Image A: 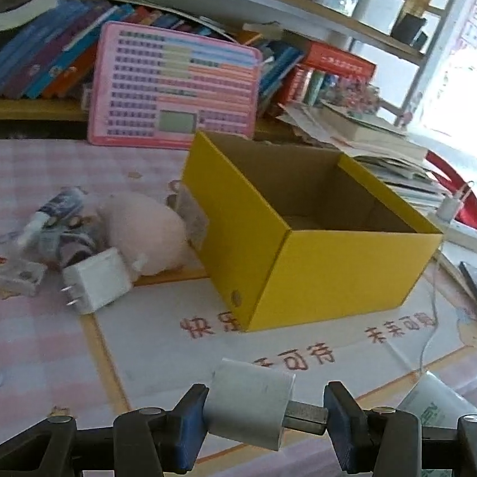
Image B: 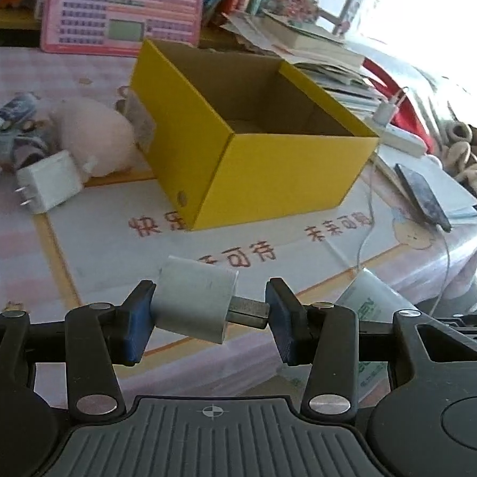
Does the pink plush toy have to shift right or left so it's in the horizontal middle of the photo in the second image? right
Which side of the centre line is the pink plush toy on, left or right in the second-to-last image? left
